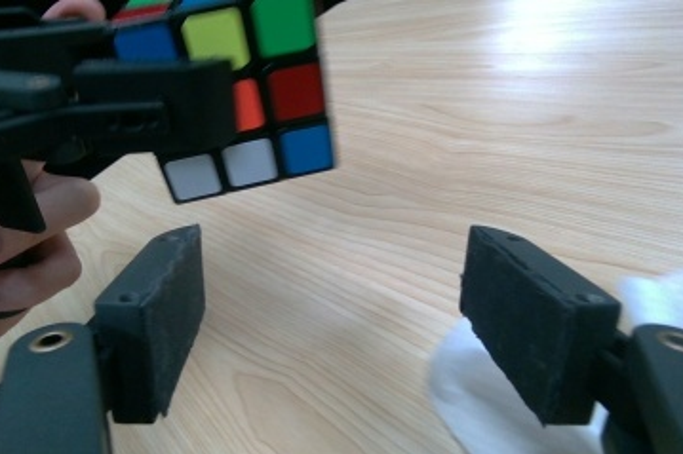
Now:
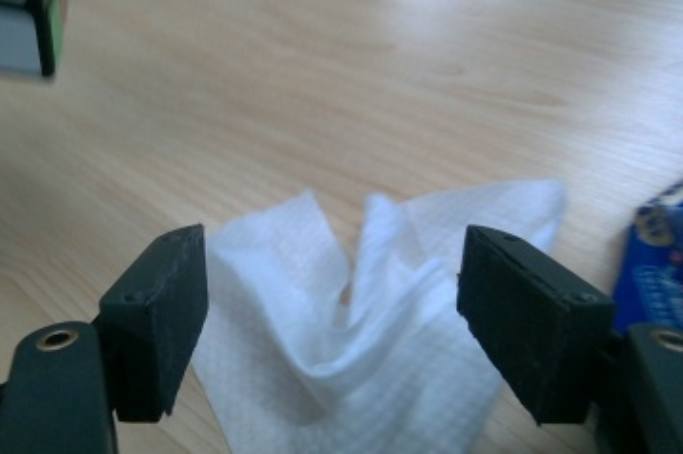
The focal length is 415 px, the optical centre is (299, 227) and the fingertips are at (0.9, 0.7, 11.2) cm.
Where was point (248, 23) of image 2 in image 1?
[413, 125]
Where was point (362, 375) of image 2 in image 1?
out of view
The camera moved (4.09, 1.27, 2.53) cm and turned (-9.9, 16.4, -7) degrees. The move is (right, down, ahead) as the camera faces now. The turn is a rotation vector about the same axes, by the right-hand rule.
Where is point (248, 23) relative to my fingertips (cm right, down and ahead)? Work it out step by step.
In image 1: (413, 125)
Lens distortion: small
Corrected for the turn = (413, 125) rotated by (9.9, -16.4, 7) degrees = (310, 59)
Disparity in x = 310 − 248 = 62 px
Pixels from centre = 310 − 299 = 11 px
Depth = (focal length × move right − pixels from centre × move ahead) ÷ disparity = (415 × 4.09 − 11 × 2.53) ÷ 62 = (1697.35 − 27.83) ÷ 62 = 1669.52 ÷ 62 = 26.9 cm
Right of the camera = (x − centre x) × depth ÷ focal length = (248 − 299) × 26.9 ÷ 415 = -3.3 cm
Down from the camera = (y − centre y) × depth ÷ focal length = (23 − 227) × 26.9 ÷ 415 = -13.2 cm
Offset = (right, down, depth) − fingertips = (-3.3, -13.2, 26.9) − (0.9, 0.7, 11.2) = (-4.2, -13.9, 15.7) cm
Between the fingers? no
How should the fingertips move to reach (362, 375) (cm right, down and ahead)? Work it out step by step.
In image 1: out of view, so can't triangulate
Estimated depth ≈ 12.4 cm
Right of the camera = (x − centre x) × depth ÷ focal length = (362 − 299) × 12.4 ÷ 415 = 1.9 cm
Down from the camera = (y − centre y) × depth ÷ focal length = (375 − 227) × 12.4 ÷ 415 = 4.4 cm
Offset = (right, down, depth) − fingertips = (1.9, 4.4, 12.4) − (0.9, 0.7, 11.2) = (1.0, 3.7, 1.2) cm
Between the fingers? no
